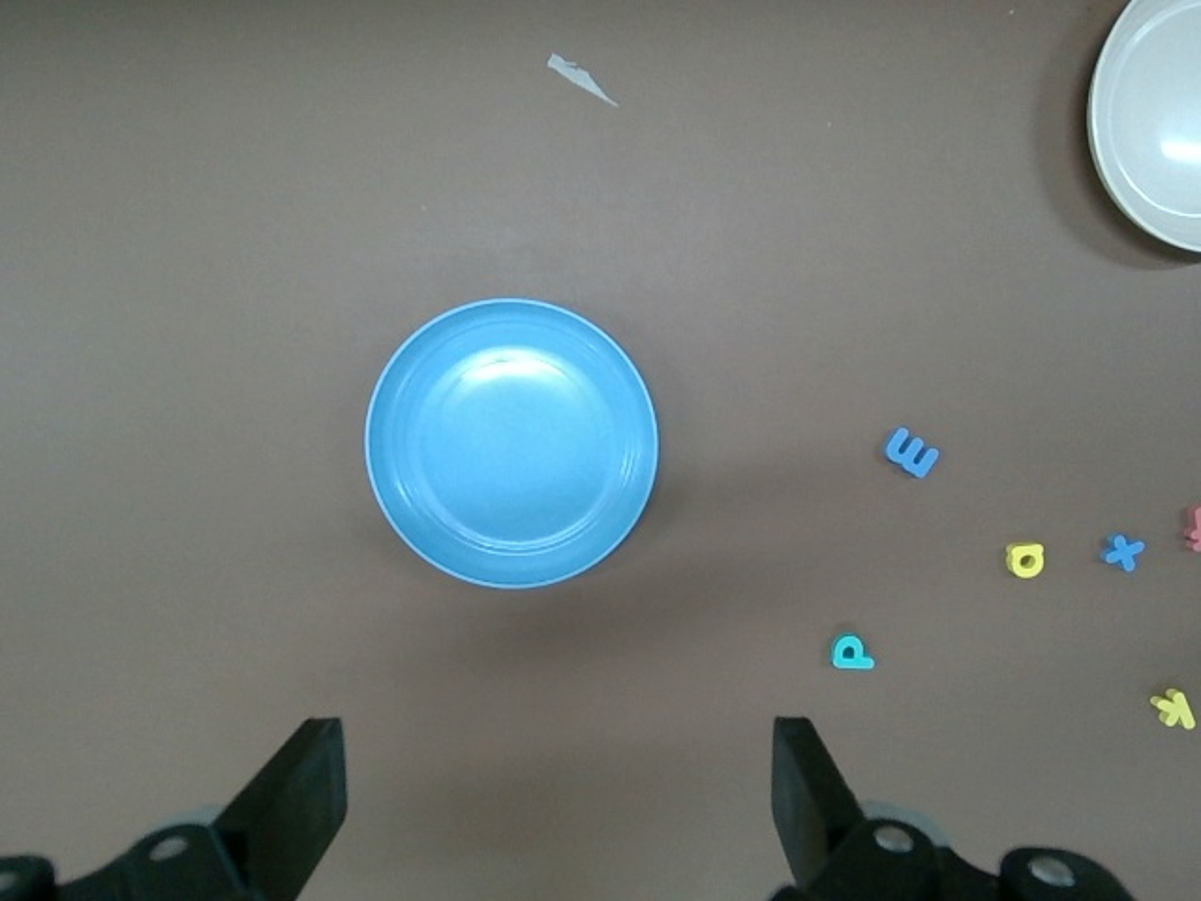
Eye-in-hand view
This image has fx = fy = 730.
the blue plate @ (515,432) width, estimated: 19.5 cm
the blue plate @ (515,432) depth from viewpoint: 50.7 cm
